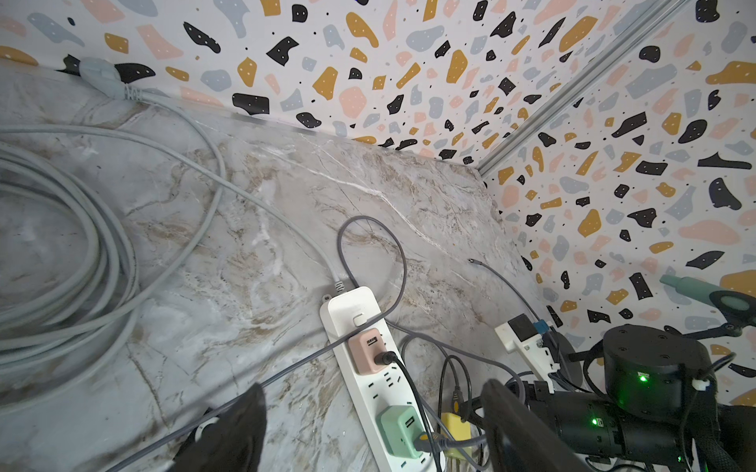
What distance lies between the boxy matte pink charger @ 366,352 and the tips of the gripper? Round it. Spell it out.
nineteen centimetres
